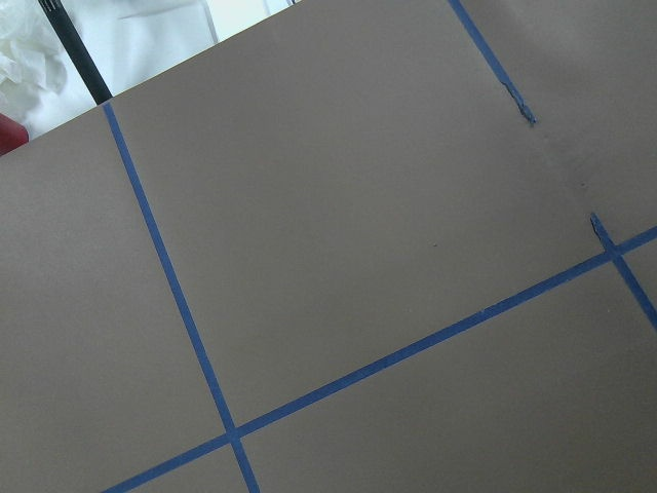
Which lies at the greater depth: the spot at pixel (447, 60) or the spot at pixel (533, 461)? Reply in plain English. The spot at pixel (447, 60) sits farther back.
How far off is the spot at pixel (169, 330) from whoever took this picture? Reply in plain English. The depth is 19.5 inches.
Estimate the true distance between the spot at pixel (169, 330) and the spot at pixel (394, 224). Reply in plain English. Straight line: 10.1 inches.
